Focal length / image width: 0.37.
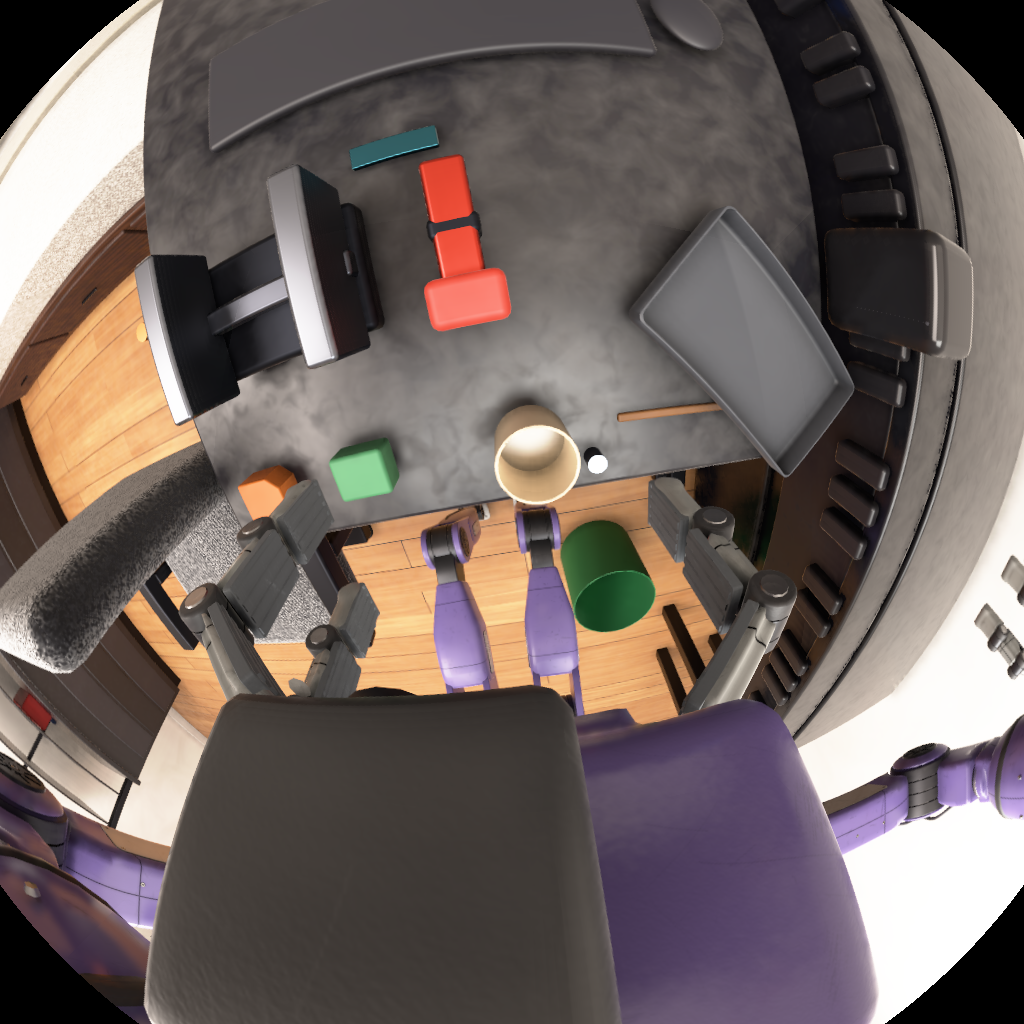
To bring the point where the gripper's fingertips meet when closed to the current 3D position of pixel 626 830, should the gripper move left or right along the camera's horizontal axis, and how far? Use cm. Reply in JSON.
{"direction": "right", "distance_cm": 1.9}

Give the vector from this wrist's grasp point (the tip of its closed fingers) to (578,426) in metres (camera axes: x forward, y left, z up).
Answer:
(0.236, -0.077, 0.096)

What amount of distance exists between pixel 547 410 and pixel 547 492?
0.082 meters

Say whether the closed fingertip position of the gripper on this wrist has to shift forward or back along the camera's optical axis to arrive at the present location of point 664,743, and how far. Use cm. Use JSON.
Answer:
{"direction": "back", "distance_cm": 11.8}

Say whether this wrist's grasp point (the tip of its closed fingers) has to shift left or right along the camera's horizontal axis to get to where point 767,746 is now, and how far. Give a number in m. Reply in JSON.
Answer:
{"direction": "right", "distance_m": 0.037}

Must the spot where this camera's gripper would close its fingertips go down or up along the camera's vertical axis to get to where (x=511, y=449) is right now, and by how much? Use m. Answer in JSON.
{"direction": "up", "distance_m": 0.072}

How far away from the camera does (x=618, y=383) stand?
0.367 meters

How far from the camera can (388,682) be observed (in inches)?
72.41

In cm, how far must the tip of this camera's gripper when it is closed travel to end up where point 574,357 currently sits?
26.4

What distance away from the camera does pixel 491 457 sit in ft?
1.323

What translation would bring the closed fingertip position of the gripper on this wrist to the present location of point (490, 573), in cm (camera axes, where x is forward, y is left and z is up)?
(132.1, 7.6, -23.3)

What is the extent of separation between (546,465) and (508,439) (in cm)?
9.8

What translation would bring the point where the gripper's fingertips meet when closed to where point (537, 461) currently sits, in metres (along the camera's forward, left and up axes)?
(0.250, -0.035, 0.060)

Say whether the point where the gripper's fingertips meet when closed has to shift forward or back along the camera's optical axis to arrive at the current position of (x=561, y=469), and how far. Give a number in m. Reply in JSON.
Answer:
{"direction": "forward", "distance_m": 0.225}

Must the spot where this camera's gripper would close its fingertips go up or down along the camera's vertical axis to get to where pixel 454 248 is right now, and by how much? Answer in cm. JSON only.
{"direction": "up", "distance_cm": 19.5}

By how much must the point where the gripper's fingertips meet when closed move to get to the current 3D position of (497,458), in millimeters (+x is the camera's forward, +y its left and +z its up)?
(172, 5, 53)

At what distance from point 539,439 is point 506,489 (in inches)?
3.18

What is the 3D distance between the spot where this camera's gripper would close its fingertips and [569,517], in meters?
1.227

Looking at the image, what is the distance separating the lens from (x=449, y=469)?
1.338ft

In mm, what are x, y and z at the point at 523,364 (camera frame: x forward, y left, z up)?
(354, -11, 144)
